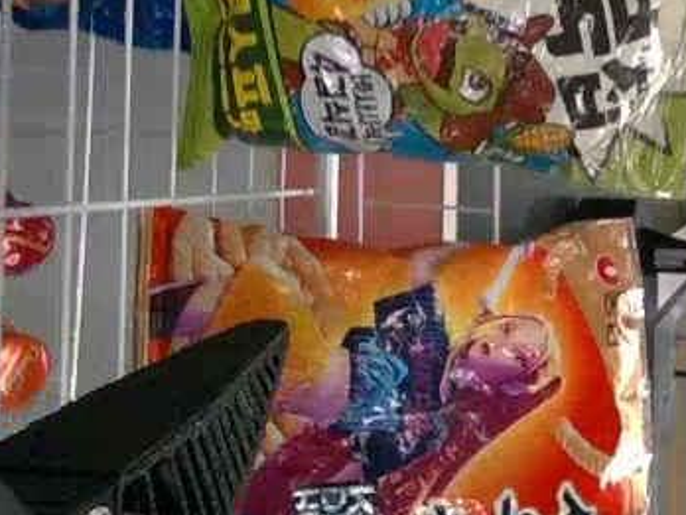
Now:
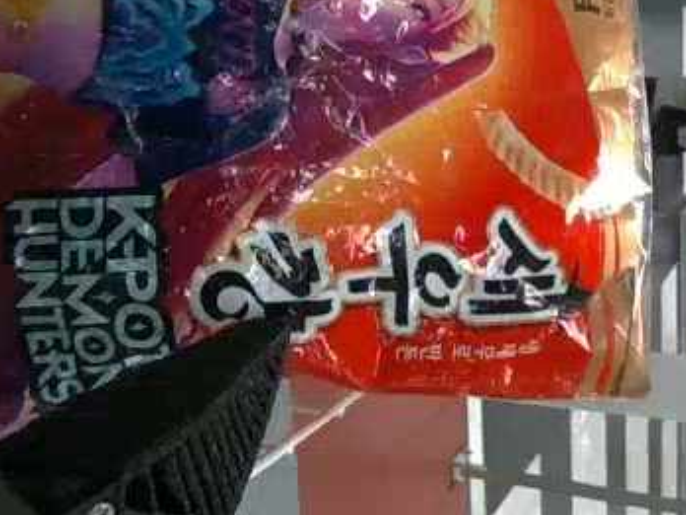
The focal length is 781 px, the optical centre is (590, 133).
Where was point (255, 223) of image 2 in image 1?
[427, 500]
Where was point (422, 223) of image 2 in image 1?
[519, 495]
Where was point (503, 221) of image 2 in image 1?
[566, 490]
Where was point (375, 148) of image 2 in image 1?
[493, 448]
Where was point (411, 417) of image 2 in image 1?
out of view
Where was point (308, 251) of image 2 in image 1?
out of view
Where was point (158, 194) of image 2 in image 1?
[375, 484]
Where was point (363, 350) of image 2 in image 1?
out of view
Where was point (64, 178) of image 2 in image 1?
[324, 476]
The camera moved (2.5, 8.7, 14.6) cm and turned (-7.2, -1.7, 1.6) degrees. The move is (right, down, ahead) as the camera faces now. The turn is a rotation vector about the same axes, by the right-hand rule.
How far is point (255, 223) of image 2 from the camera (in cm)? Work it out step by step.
Same point in image 1: (427, 500)
Lens distortion: small
Corrected for the turn = (427, 500) rotated by (7.2, 1.7, -1.6) degrees = (467, 388)
Shift in x = 467 − 255 = 212 px
Pixels from centre = 467 − 590 = -123 px
Depth = (focal length × move right − pixels from centre × move ahead) ÷ shift = (781 × 2.5 − (-123) × 14.6) ÷ 212 = (1952.5 − (-1795.8)) ÷ 212 = 3748.3 ÷ 212 = 17.7 cm
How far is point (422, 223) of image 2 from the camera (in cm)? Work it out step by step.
Same point in image 1: (519, 495)
Lens distortion: small
Corrected for the turn = (519, 495) rotated by (7.2, 1.7, -1.6) degrees = (553, 383)
Shift in y = 383 − 223 = 160 px
Pixels from centre = 383 − 133 = 250 px
Depth = (focal length × move down − pixels from centre × move ahead) ÷ shift = (781 × 8.7 − 250 × 14.6) ÷ 160 = (6794.7 − 3650) ÷ 160 = 3144.7 ÷ 160 = 19.7 cm
